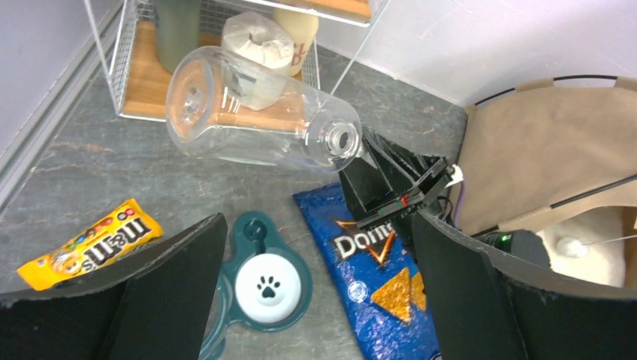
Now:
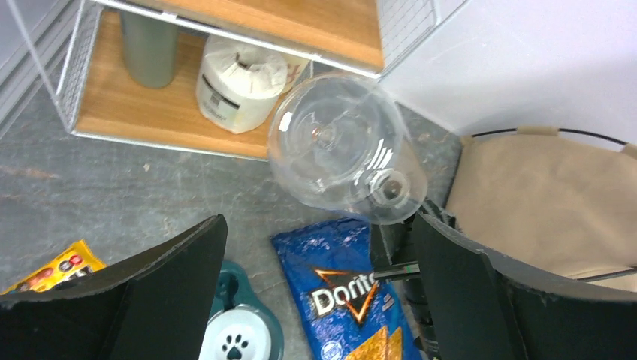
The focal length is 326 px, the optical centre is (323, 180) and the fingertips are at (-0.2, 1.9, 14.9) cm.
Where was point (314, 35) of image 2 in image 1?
out of view
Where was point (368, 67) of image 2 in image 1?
[357, 17]
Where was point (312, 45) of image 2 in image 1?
[308, 0]
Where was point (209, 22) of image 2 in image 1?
out of view
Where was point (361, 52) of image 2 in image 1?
[350, 5]
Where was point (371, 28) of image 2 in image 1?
out of view
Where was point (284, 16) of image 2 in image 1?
out of view
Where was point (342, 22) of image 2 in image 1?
out of view
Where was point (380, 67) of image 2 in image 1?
[368, 16]
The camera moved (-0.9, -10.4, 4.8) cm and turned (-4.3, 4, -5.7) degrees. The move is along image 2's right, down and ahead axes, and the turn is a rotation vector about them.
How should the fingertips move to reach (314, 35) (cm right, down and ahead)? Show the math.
Match in image 1: out of view, so can't triangulate
Estimated depth ≈ 29.4 cm
Right of the camera = (x - centre x) · depth / focal length = (314 - 323) · 29.4 / 326 = -0.8 cm
Down from the camera = (y - centre y) · depth / focal length = (35 - 180) · 29.4 / 326 = -13.1 cm
Offset = (right, down, depth) - fingertips = (-0.8, -13.1, 29.4) - (-0.2, 1.9, 14.9) = (-0.6, -15.0, 14.5) cm
Is that point where the fingertips would close? no
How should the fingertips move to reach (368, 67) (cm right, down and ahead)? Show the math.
Match in image 1: (357, 17)
Lens distortion: small
Without the rotation = (357, 17) rotated by (4.3, -4, 5.7) degrees = (353, -10)
Disparity in y = -10 - 67 = -77 px
Pixels from centre = -10 - 180 = -190 px
Depth = (focal length · move down - pixels from centre · move ahead) / disparity = (326 · (-10.4) - (-190) · 4.8) / (-77) = (-3390.4 - (-912)) / (-77) = -2478.4 / (-77) = 32.2 cm
Right of the camera = (x - centre x) · depth / focal length = (368 - 323) · 32.2 / 326 = 4.4 cm
Down from the camera = (y - centre y) · depth / focal length = (67 - 180) · 32.2 / 326 = -11.2 cm
Offset = (right, down, depth) - fingertips = (4.4, -11.2, 32.2) - (-0.2, 1.9, 14.9) = (4.6, -13.1, 17.3) cm
Is that point where the fingertips would close? no
